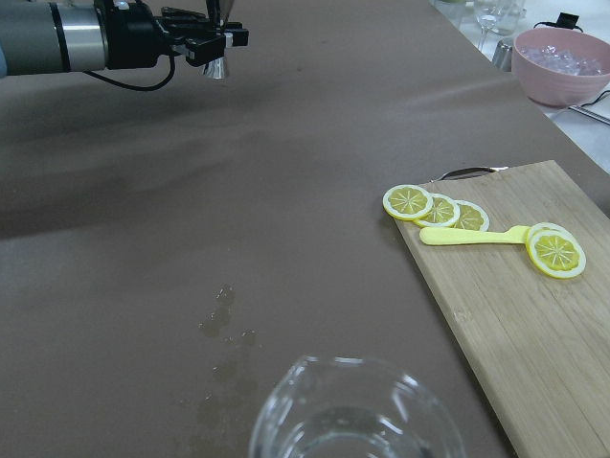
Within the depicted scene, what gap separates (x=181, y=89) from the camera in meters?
0.735

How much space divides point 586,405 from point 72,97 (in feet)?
2.608

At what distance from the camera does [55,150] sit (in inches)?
24.66

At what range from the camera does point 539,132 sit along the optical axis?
654 mm

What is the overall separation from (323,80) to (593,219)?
457mm

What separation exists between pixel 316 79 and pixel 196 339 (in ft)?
1.649

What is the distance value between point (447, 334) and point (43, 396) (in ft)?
1.247

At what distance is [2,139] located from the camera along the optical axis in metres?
0.644

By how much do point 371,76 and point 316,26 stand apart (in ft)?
0.702

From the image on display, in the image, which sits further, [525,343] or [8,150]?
[8,150]

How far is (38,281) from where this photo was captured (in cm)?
47.9

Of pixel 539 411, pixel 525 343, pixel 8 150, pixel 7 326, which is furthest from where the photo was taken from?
pixel 8 150

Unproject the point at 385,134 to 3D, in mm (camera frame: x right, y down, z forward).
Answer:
(119, -139, 653)

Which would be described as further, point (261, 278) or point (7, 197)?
point (7, 197)

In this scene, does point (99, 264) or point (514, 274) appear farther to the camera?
point (99, 264)

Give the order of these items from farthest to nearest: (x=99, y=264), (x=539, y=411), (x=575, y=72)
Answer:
(x=575, y=72) > (x=99, y=264) > (x=539, y=411)

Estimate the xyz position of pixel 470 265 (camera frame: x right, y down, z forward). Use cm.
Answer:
(17.6, 3.9, 47.1)

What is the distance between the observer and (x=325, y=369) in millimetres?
410

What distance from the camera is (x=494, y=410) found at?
1.259ft

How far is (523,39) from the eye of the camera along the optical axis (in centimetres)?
88.5

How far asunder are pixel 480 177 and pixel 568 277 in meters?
0.165

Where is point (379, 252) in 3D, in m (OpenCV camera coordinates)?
(0.085, 0.027, 0.506)

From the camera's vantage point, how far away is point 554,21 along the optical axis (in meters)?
1.126
